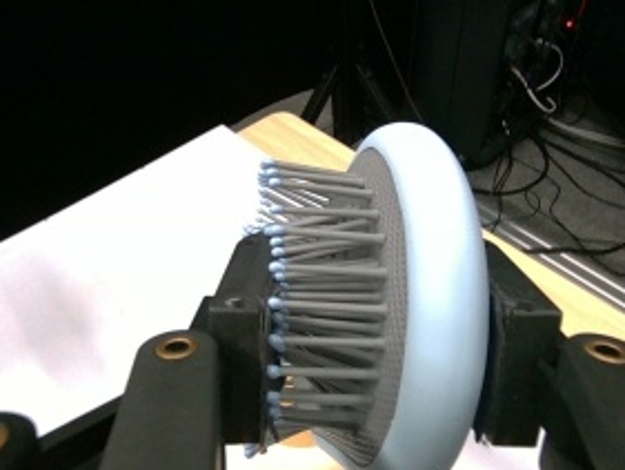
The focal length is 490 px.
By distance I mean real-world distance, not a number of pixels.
[request] How far apart, point to point, are the point at (x=123, y=61) and the point at (x=432, y=123)?
[reply] 0.916 m
[request] I'd like the distance from the camera to the point at (x=123, y=61).
[reply] 1.071 m
[request] Checking: how far is the point at (x=586, y=81) from my camera right now?
[reply] 1.577 m
[request] Check whether the distance from the camera to the point at (x=577, y=359) exceeds 0.086 m. True or false?
[reply] False
[request] Seen from the camera, which is farther off, the point at (x=23, y=284) or the point at (x=214, y=18)?
[reply] The point at (x=214, y=18)
[request] How far away does the point at (x=432, y=123) sit from the point where this was shot?
[reply] 1.518 m
[request] what is distance between the point at (x=586, y=81) and the point at (x=526, y=410)
[reply] 1.814 m
[request] Give me the range from the camera to the point at (x=526, y=410).
[reply] 0.076 m
